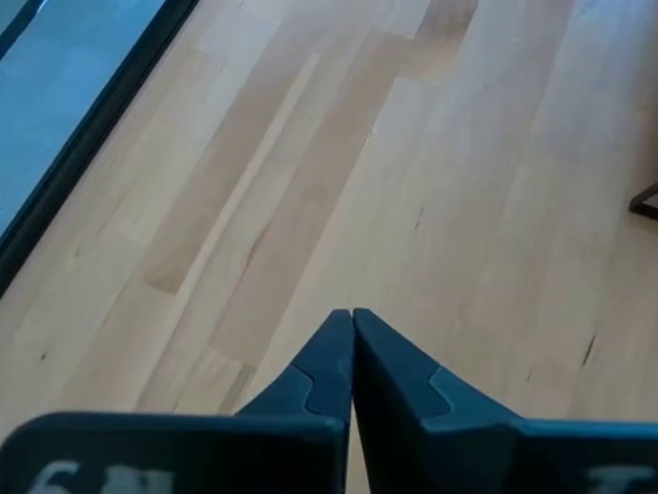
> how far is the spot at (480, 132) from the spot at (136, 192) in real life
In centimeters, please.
About 33.6 centimeters apart.
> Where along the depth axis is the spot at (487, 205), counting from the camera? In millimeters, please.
The camera is 409 millimeters from the spot at (487, 205).
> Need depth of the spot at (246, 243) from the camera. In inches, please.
Estimated at 15.7 inches.
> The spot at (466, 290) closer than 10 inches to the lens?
No
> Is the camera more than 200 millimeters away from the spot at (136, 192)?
Yes
